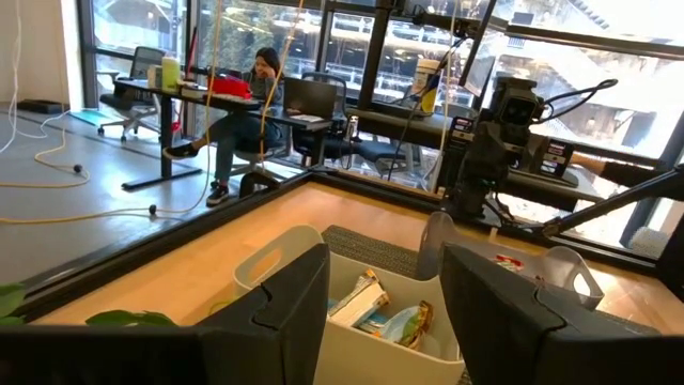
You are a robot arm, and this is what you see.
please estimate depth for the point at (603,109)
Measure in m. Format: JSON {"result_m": 3.08}
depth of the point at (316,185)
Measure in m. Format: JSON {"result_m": 0.80}
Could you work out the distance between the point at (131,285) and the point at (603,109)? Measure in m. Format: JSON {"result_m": 3.83}
